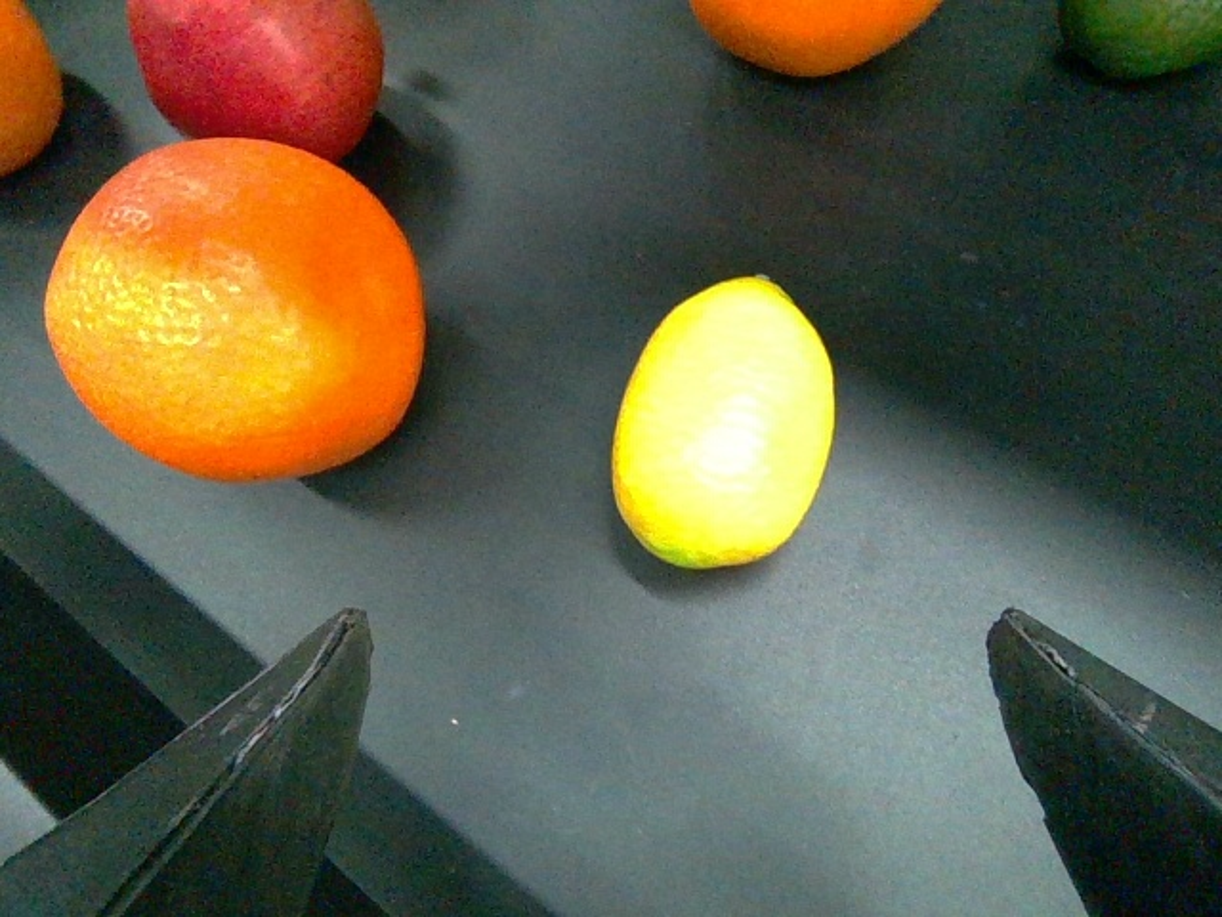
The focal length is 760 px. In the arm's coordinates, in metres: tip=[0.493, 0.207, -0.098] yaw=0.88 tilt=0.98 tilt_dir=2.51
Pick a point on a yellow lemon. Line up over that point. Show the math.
Yellow lemon: at (724, 426)
Spot straight below the gripper: (671, 740)
Offset right in the image ≈ 0.014 m
Offset up in the image ≈ 0.065 m
Image right, in the arm's axes = (cos(yaw), sin(yaw)) = (cos(0.88), sin(0.88)) = (0.637, 0.771)
Image up, in the arm's axes = (-sin(yaw), cos(yaw)) = (-0.771, 0.637)
Move = offset right × image right + offset up × image up = 0.014 × (0.637, 0.771) + 0.065 × (-0.771, 0.637) = (-0.041, 0.052) m
Target = tip + move = (0.493, 0.207) + (-0.041, 0.052) = (0.452, 0.259) m
Distance to move = √((-0.041)² + 0.052²) = 0.066 m
Lined up already (within 0.02 m)? 0.066 ≥ 0.02, so no
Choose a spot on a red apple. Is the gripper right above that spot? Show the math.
Red apple: at (258, 65)
Spot straight below the gripper: (671, 740)
Offset right in the image ≈ -0.123 m
Offset up in the image ≈ 0.189 m
Image right, in the arm's axes = (cos(yaw), sin(yaw)) = (cos(0.88), sin(0.88)) = (0.637, 0.771)
Image up, in the arm's axes = (-sin(yaw), cos(yaw)) = (-0.771, 0.637)
Move = offset right × image right + offset up × image up = -0.123 × (0.637, 0.771) + 0.189 × (-0.771, 0.637) = (-0.224, 0.026) m
Target = tip + move = (0.493, 0.207) + (-0.224, 0.026) = (0.269, 0.233) m
Distance to move = √((-0.224)² + 0.026²) = 0.226 m
Lined up (within 0.02 m)? 0.226 ≥ 0.02, so no
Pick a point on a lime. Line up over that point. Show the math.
Lime: at (1146, 29)
Spot straight below the gripper: (671, 740)
Offset right in the image ≈ 0.150 m
Offset up in the image ≈ 0.202 m
Image right, in the arm's axes = (cos(yaw), sin(yaw)) = (cos(0.88), sin(0.88)) = (0.637, 0.771)
Image up, in the arm's axes = (-sin(yaw), cos(yaw)) = (-0.771, 0.637)
Move = offset right × image right + offset up × image up = 0.150 × (0.637, 0.771) + 0.202 × (-0.771, 0.637) = (-0.060, 0.244) m
Target = tip + move = (0.493, 0.207) + (-0.060, 0.244) = (0.433, 0.451) m
Distance to move = √((-0.060)² + 0.244²) = 0.251 m
Lined up already (within 0.02 m)? 0.251 ≥ 0.02, so no
